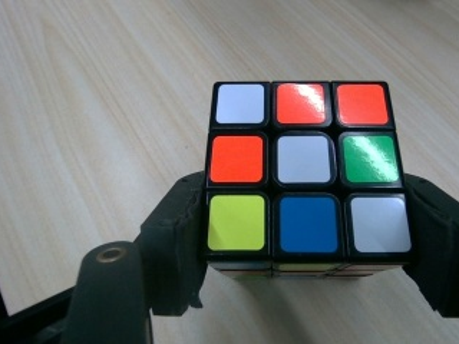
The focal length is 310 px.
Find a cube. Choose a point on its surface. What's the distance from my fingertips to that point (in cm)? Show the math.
Where the fingertips would meet: pixel (296, 189), depth: about 11.2 cm
Cube: pixel (307, 175), depth: about 8.2 cm
Forward = object depth - fingertip depth = 8.2 - 11.2 = -3.0 cm
Right of the fingertips: about 0.1 cm
Down from the fingertips: about -0.6 cm
Straight-line distance = sqrt(forward^2 + right^2 + down^2) = sqrt((-3.0)^2 + 0.1^2 + (-0.6)^2) = 3.1 cm
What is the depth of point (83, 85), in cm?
17.0
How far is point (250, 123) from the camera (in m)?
0.086
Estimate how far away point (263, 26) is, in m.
0.185
